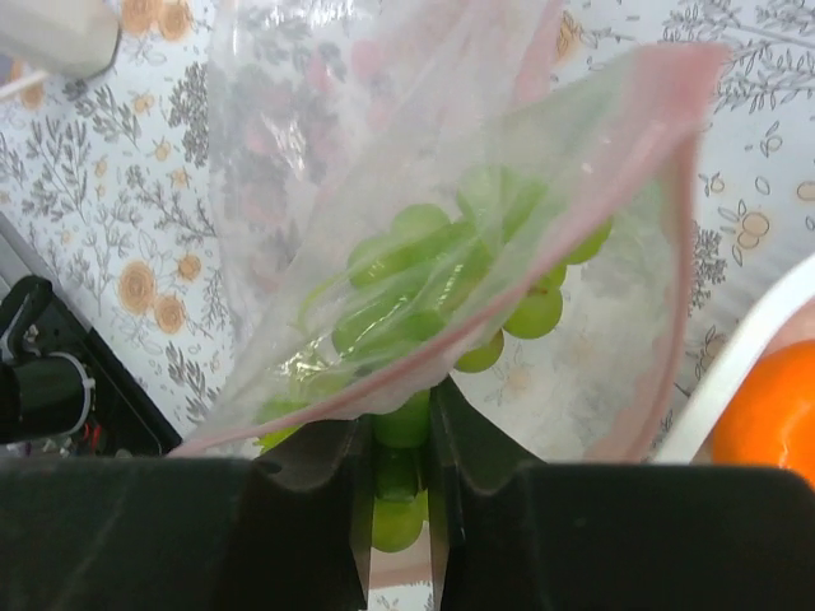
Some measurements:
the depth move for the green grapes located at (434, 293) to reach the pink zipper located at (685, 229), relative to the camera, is farther
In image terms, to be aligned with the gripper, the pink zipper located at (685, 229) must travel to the left.
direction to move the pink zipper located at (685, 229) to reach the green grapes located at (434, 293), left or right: left
